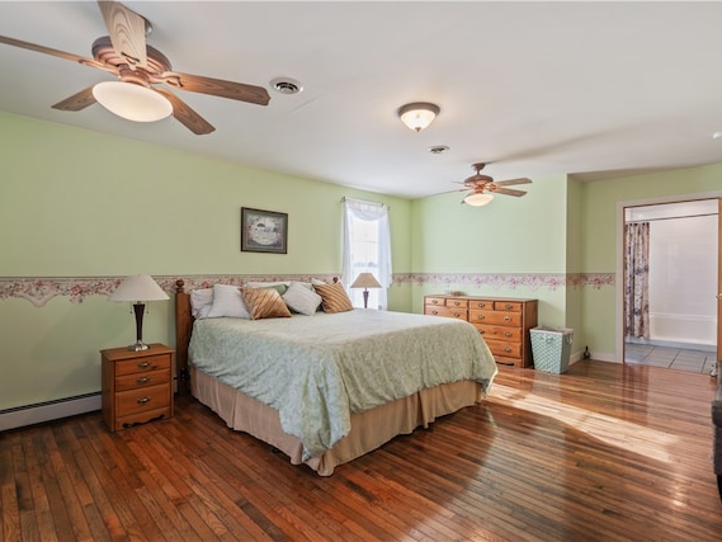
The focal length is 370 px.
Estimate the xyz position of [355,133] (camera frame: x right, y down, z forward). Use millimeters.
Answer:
(-40, -1163, 3149)

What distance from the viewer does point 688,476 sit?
210 cm

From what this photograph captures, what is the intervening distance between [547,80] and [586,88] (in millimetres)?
304

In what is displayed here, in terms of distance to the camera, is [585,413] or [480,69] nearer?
[480,69]

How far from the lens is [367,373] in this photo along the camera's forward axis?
238cm

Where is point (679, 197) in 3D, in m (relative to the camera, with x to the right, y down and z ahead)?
(3.71, -0.86, 4.21)

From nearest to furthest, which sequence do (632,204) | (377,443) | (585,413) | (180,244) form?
(377,443), (585,413), (180,244), (632,204)

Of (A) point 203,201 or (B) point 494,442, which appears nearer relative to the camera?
(B) point 494,442

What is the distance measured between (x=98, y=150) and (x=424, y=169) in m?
3.15

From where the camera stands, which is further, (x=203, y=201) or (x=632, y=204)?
(x=632, y=204)

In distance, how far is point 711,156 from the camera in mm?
3704

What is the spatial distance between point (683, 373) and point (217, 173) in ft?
18.8

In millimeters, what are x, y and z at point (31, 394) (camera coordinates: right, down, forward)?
(-2566, 959, 2958)

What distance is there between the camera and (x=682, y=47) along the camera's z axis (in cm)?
188

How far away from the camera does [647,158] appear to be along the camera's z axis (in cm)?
377

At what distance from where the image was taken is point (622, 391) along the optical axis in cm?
359

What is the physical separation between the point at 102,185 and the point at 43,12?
1801 mm

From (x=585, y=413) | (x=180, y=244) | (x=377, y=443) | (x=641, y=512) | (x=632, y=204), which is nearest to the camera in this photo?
(x=641, y=512)

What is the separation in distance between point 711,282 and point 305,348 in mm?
6637

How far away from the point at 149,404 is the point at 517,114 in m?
3.58

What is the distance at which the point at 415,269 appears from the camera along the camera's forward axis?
6.18 meters

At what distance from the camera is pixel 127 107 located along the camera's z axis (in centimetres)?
173

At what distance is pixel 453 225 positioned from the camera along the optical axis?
5620 mm
